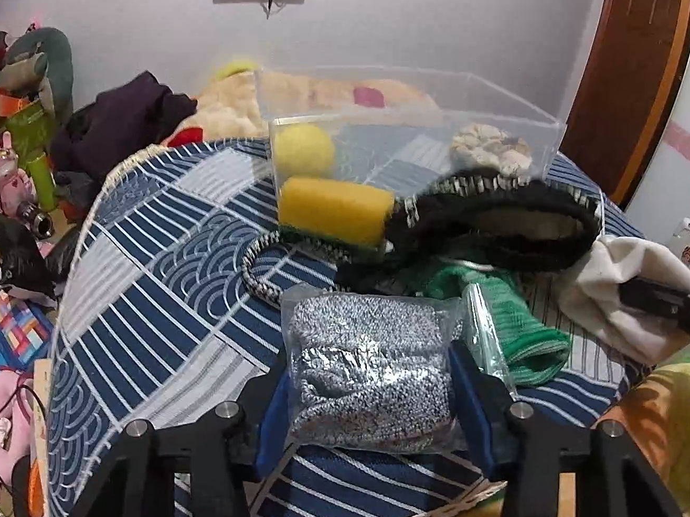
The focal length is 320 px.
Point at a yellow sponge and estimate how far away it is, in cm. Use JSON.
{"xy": [333, 207], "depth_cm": 17.7}
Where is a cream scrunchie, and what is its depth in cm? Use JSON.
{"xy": [490, 148], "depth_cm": 23.8}
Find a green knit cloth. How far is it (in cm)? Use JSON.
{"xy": [501, 315], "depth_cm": 13.4}
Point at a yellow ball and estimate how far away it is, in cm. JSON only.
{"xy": [304, 151], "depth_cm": 18.5}
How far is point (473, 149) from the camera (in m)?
0.233
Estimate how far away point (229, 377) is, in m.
0.136
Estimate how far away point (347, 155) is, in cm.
19.9
